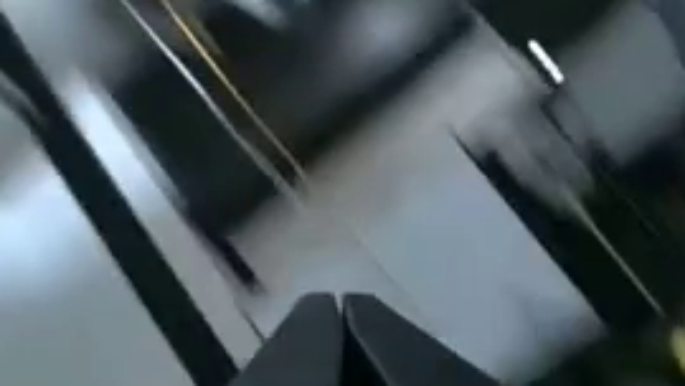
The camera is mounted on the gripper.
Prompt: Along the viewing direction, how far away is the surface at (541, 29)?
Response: 7.8ft.

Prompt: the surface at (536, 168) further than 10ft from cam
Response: no

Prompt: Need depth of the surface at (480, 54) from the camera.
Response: Roughly 7.9ft.

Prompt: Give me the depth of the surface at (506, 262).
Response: About 7.6ft from the camera.

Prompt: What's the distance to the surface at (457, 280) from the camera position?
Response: 7.6ft or so.

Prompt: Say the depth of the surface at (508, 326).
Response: Depth: 7.5ft.

